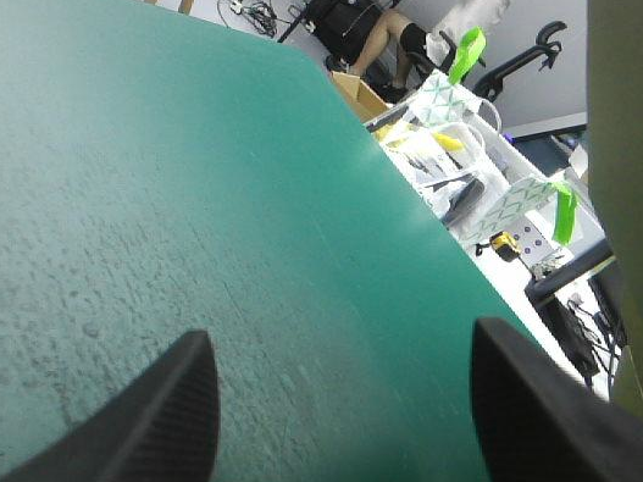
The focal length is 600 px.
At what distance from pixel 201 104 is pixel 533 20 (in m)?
4.364

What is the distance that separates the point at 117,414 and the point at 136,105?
46.0cm

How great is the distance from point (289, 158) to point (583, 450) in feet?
1.957

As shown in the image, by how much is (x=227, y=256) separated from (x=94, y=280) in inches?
4.73

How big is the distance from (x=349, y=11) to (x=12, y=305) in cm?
468.8

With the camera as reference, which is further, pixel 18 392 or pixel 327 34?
pixel 327 34

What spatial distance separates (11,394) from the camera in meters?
0.287

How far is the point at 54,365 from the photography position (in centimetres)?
31.1

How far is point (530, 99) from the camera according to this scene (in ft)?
14.759

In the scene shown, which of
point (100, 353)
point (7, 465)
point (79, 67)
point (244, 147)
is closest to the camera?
point (7, 465)

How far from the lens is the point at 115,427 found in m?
0.086

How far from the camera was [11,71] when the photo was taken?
16.77 inches

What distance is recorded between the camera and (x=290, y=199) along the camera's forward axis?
59.6 centimetres

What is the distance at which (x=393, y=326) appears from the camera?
1.879ft

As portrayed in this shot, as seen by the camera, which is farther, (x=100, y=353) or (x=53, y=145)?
(x=53, y=145)

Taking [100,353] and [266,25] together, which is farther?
[266,25]

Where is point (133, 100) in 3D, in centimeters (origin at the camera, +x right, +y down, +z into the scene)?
(-15.9, -11.9, 51.2)

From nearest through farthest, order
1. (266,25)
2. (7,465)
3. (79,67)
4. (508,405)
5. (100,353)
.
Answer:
(508,405)
(7,465)
(100,353)
(79,67)
(266,25)

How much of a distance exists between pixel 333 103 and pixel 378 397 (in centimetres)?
51.6

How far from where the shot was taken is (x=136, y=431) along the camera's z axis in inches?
3.29

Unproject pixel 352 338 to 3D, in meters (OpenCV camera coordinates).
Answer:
(0.026, 0.082, 0.511)

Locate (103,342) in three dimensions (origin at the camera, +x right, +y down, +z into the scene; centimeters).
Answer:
(-11.9, 5.5, 33.9)

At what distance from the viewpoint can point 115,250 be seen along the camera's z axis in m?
0.390
